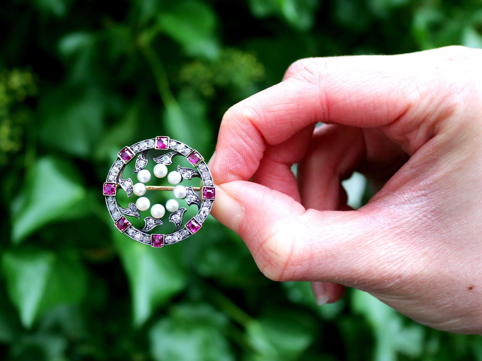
Quick one: depth of the point at (466,238)?
A) 2.2 centimetres
B) 7.5 centimetres
C) 4.1 centimetres
D) 13.7 centimetres
Answer: D)
I'd like the distance from the camera to the gold pin bar.
A) 7.7 centimetres
B) 14.6 centimetres
Answer: B)
Say the depth of the brooch pin.
A) 14.7 centimetres
B) 8.5 centimetres
Answer: A)
how far away is the diamond-set outer ring from the camera in this shot
A) 4.4 centimetres
B) 2.4 centimetres
C) 8.1 centimetres
D) 14.8 centimetres
Answer: D)
does the point at (360,138) sit closer to the lens than the point at (436,214) does
A) No
B) Yes
Answer: A)
For the log: distance between the diamond-set outer ring at (181,152) and the brooch pin at (175,188), in cm?
Answer: 1.0 centimetres
Is the separation between the point at (454,152) and the camera under 28 centimetres?
A) No
B) Yes
Answer: B)
